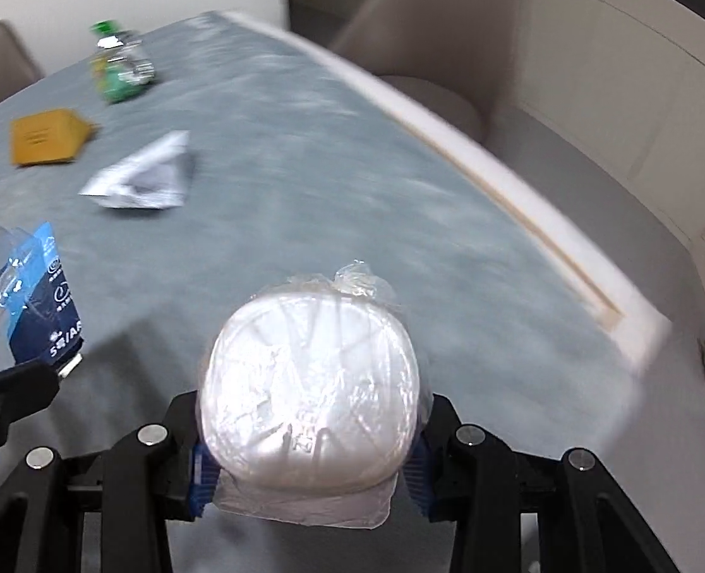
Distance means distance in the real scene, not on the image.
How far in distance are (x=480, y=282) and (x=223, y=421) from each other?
0.625 feet

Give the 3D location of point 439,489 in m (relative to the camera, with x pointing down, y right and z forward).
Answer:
(0.040, 0.018, 0.069)

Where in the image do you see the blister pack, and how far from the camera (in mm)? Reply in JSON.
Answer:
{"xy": [14, 301], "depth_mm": 96}

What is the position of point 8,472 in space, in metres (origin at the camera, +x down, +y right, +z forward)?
(0.114, -0.194, 0.140)

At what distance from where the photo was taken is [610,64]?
1186 mm

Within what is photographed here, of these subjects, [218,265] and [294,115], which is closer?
[218,265]

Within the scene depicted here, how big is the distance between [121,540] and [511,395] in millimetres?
188

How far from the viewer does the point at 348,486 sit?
2.62 inches

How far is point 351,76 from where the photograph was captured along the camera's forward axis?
375 millimetres

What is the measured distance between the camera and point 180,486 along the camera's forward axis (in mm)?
64

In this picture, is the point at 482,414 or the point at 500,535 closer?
the point at 500,535

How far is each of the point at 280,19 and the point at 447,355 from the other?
4.388 ft

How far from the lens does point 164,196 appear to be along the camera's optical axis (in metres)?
0.251

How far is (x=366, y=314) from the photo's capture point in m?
0.083

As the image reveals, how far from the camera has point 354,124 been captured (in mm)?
314

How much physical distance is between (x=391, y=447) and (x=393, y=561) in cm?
12.1

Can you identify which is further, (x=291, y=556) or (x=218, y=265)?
(x=218, y=265)

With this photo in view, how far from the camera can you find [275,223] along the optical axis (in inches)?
9.78
